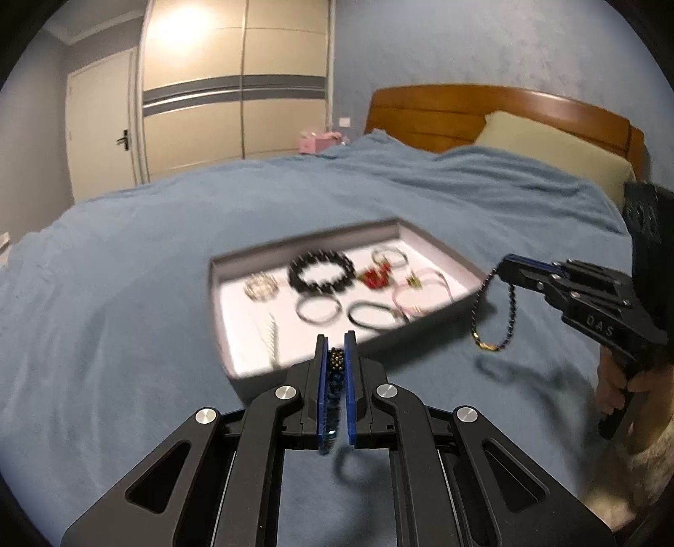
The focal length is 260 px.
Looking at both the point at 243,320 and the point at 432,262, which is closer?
the point at 243,320

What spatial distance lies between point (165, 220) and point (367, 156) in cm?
91.4

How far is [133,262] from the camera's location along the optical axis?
0.344 m

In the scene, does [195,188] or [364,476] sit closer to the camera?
[364,476]

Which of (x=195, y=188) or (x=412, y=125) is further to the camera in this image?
(x=412, y=125)

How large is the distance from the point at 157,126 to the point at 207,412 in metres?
2.417

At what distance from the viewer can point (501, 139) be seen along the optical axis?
75.7 centimetres

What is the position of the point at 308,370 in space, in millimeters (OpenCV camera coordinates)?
(-10, 35, 93)

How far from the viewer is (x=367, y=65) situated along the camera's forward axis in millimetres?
1584

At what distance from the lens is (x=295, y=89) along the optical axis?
196.2cm

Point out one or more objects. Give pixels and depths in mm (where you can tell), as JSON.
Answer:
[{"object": "whole pillow", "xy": [548, 147]}, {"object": "blue bed", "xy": [127, 295], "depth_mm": 267}]

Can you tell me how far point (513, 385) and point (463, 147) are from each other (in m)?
0.974

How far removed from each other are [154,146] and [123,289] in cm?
210.9

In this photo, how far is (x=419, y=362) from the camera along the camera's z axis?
0.734ft

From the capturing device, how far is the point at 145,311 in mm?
247

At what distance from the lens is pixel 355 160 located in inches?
43.33

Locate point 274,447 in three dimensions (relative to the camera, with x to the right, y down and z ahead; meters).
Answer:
(-0.016, 0.045, 0.057)

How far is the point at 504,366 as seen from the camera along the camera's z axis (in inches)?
8.34
